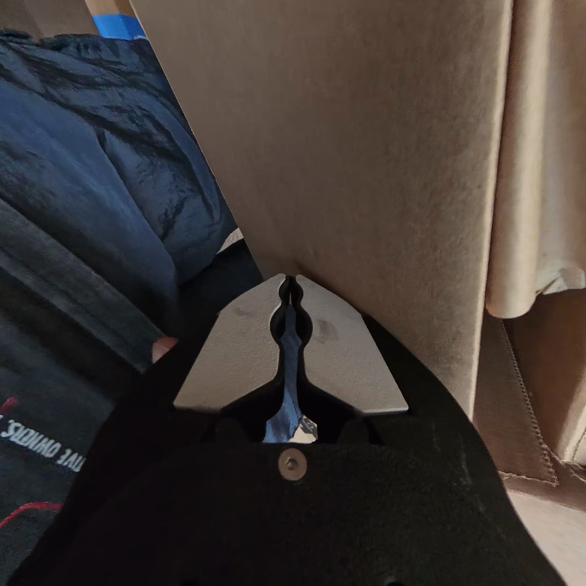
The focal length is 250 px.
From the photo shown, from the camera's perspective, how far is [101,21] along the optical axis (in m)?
0.321

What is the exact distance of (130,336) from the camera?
0.175 metres

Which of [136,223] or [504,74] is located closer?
[504,74]

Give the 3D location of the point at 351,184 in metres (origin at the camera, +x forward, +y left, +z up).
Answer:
(0.079, -0.019, 0.035)

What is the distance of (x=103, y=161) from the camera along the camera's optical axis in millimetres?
186

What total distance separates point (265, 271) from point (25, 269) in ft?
0.451

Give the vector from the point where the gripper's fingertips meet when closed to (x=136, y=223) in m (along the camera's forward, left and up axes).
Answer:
(0.058, 0.128, 0.048)

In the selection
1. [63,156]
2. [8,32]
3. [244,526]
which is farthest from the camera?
[8,32]

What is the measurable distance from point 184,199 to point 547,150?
25.5 centimetres

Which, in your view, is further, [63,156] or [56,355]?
[63,156]

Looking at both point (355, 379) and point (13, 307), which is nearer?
point (355, 379)

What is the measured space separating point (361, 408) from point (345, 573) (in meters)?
0.031

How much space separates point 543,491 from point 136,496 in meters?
0.142

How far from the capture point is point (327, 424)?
7.2 cm

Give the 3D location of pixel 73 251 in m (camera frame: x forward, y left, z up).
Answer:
(0.166, 0.148, 0.028)

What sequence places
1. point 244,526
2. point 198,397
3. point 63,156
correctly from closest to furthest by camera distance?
point 244,526, point 198,397, point 63,156

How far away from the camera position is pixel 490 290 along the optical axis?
64mm

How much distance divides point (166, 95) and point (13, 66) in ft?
0.353

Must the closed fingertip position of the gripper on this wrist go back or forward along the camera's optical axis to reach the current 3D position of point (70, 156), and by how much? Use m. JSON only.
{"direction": "forward", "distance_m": 0.024}

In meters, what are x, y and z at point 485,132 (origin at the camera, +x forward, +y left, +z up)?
(0.049, -0.039, 0.032)

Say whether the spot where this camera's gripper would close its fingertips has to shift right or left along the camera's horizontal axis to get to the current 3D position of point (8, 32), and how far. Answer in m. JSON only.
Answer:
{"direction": "left", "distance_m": 0.258}

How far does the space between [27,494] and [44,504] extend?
0.034ft

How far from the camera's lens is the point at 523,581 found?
0.037 metres

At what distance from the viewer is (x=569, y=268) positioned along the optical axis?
0.059 metres

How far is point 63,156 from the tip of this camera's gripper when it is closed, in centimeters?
17.6

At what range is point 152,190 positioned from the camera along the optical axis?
8.51 inches

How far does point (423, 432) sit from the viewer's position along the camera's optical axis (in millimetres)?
59
